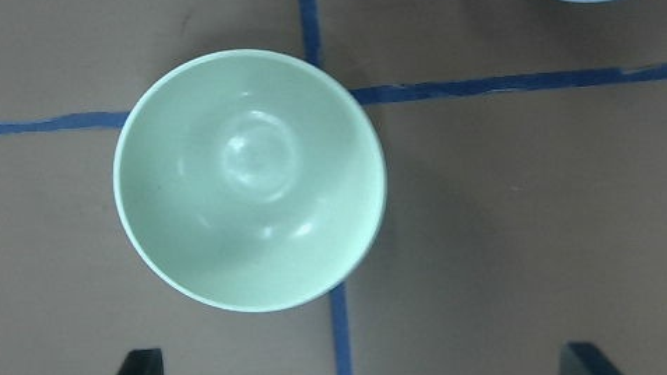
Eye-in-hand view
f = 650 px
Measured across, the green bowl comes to thirteen centimetres.
